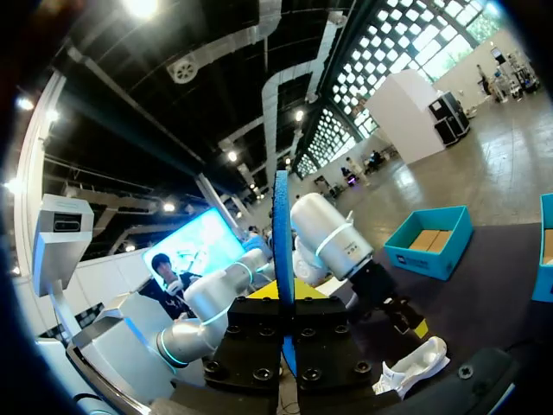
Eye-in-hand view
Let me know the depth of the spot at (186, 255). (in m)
1.645 m.
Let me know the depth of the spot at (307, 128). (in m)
7.969 m.
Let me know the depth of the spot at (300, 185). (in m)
7.963 m.
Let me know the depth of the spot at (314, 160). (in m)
8.178 m.
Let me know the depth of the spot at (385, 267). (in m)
0.851 m.
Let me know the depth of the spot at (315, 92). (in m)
6.489 m.
